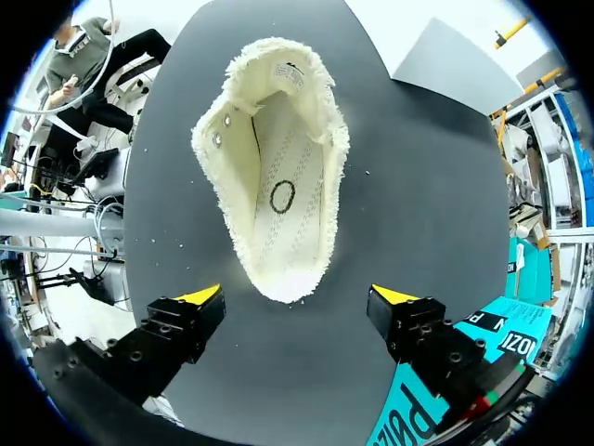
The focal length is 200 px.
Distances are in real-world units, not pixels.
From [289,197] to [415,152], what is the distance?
174 mm

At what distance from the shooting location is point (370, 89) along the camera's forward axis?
210 millimetres

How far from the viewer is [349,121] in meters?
0.205

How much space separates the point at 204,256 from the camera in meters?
0.189

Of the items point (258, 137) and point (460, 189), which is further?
point (460, 189)

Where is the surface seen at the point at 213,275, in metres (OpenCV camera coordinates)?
(-0.091, 0.058, 0.189)

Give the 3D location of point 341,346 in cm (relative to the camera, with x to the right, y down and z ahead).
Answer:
(5.0, 14.7, 19.3)

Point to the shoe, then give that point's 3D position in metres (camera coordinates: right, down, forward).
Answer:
[279, 186], at (-0.018, -0.034, 0.187)

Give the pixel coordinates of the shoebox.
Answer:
[422,409]

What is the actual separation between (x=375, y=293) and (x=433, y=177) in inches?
8.03

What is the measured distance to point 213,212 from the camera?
19.2cm

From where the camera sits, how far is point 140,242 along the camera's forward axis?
18.5 cm

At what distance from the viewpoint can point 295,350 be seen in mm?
190

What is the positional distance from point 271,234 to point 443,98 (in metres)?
0.363

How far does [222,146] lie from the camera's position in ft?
0.379

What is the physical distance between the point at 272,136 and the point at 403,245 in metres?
0.189

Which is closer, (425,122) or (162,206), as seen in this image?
(162,206)

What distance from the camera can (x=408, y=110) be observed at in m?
0.212
